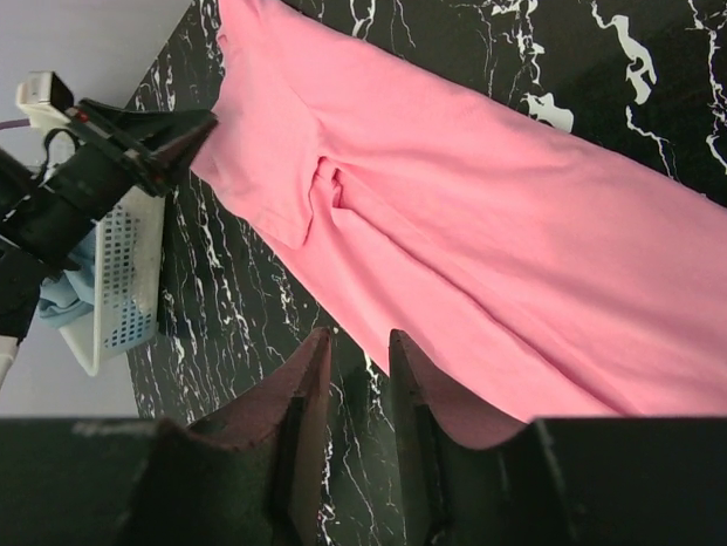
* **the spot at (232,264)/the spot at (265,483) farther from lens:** the spot at (232,264)
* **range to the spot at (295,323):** 48.5 cm
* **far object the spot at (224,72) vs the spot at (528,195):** the spot at (224,72)
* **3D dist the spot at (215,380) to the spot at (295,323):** 21.0 cm
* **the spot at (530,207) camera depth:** 29.3 cm
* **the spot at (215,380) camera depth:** 62.2 cm
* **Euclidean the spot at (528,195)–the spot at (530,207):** 0.8 cm
